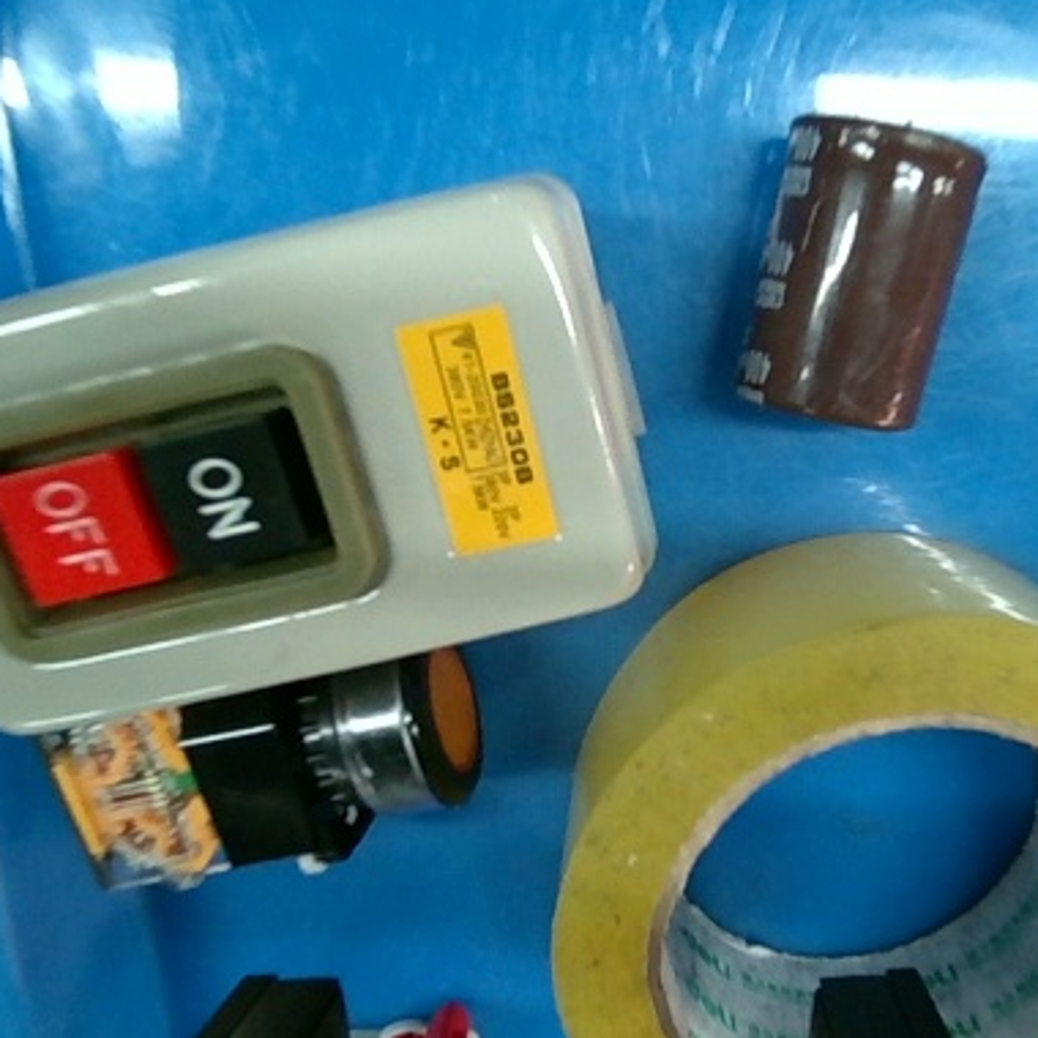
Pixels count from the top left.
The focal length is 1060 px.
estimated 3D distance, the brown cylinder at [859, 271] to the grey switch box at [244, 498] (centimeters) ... 9.2
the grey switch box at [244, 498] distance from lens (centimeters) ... 13.5
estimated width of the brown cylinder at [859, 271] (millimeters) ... 28
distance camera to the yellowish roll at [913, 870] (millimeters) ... 218
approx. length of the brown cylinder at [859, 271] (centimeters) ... 4.2
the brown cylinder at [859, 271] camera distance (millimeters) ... 154
